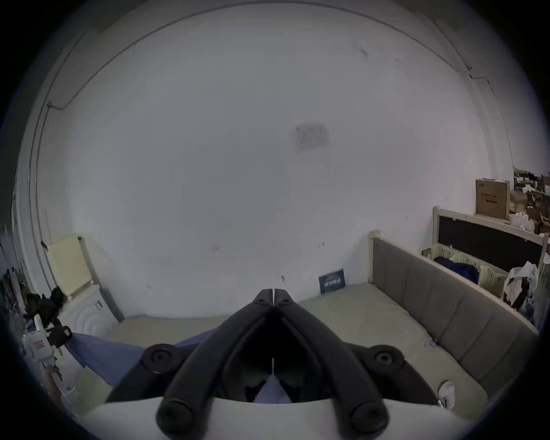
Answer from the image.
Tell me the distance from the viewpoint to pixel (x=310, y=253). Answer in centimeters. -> Roughly 94.3 cm.
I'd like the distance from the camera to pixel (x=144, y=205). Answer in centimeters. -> Roughly 81.9 cm.
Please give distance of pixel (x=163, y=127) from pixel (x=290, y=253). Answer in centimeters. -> Roughly 111.7 cm.
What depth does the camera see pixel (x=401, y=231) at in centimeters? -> Roughly 97.6 cm.
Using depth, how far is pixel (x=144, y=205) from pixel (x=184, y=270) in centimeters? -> Roughly 49.4 cm.
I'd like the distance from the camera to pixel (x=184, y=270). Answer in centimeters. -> Roughly 89.9 cm.
